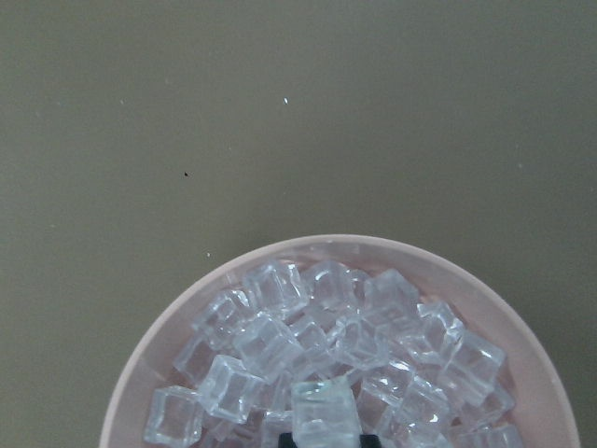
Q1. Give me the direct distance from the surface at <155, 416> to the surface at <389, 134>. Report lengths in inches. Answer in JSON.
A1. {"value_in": 9.0}

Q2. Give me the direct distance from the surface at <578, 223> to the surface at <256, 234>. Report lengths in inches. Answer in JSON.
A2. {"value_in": 8.8}

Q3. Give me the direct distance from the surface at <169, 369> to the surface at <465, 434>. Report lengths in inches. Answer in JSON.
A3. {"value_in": 6.3}

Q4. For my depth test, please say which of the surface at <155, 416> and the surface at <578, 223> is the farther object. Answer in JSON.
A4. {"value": "surface at <578, 223>"}

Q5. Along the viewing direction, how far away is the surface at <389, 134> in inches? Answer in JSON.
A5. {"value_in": 12.1}

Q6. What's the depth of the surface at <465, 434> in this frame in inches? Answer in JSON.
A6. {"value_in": 9.1}

